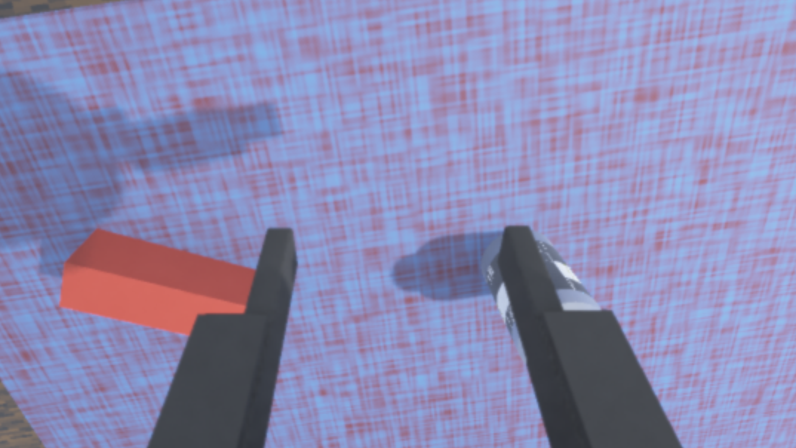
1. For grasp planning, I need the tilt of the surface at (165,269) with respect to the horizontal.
about 90 degrees
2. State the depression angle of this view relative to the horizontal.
about 60 degrees
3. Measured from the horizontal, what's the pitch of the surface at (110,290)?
about 0 degrees
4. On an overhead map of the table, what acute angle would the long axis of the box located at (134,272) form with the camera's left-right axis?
about 22 degrees
